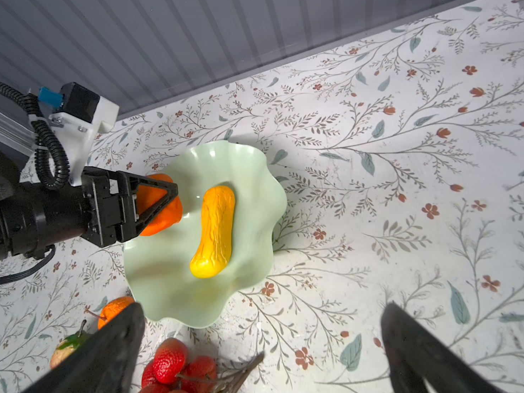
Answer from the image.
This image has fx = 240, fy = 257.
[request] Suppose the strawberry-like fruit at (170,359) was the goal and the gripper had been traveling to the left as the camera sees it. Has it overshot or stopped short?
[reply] stopped short
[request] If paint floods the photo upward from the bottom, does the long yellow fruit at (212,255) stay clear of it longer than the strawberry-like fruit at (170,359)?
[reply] yes
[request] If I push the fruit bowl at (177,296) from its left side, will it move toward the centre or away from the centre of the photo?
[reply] toward the centre
